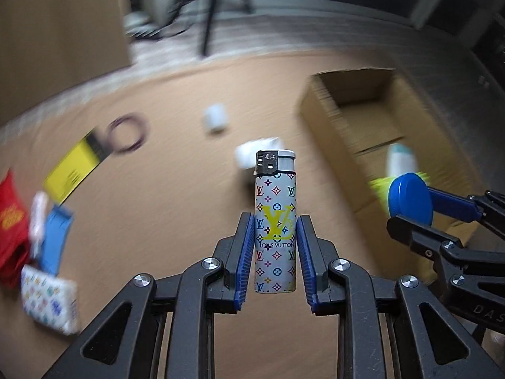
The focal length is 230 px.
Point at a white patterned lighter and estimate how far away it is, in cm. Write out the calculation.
Location: (276, 219)
Opposite edges: (255, 221), (295, 221)
Apparent size = 295 - 255 = 40 px
Actual size ≈ 2.1 cm
Depth = focal length * actual size / apparent size = 230 * 2.1 / 40 = 12.1 cm
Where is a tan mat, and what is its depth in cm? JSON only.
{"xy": [170, 196], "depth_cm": 21.3}
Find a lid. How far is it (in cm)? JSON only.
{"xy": [410, 198], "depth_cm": 14.1}
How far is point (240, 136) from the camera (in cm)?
26.4
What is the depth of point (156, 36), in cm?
31.6
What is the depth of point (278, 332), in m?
0.173
